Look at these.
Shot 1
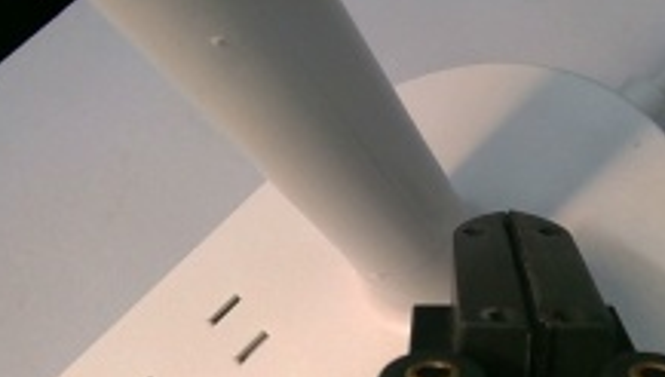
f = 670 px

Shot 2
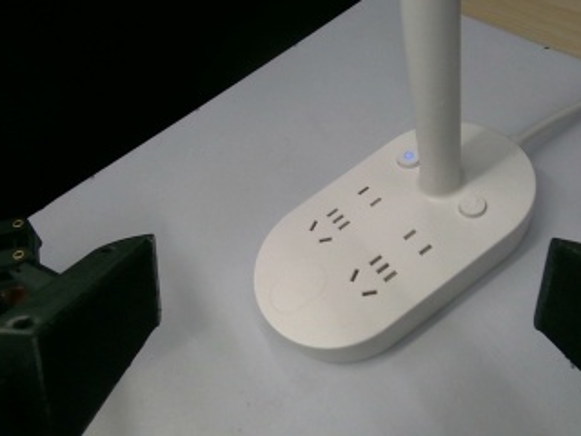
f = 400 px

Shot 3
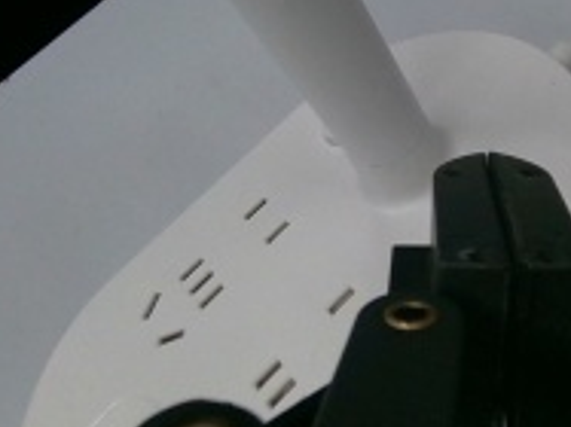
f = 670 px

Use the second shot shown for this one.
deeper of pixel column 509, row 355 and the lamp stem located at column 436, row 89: pixel column 509, row 355
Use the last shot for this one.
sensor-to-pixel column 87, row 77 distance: 35.1 cm
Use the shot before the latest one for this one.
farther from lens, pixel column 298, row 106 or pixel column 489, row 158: pixel column 298, row 106
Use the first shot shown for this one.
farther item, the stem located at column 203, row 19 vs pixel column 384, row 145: pixel column 384, row 145
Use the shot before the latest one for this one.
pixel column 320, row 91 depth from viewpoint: 37.0 cm
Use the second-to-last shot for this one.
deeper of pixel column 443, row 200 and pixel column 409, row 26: pixel column 443, row 200
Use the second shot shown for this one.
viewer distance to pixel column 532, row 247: 22.2 cm
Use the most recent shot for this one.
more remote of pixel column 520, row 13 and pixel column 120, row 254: pixel column 120, row 254
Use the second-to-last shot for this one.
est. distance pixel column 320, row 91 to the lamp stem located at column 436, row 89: 21.5 cm
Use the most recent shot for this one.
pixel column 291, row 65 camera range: 13.8 cm
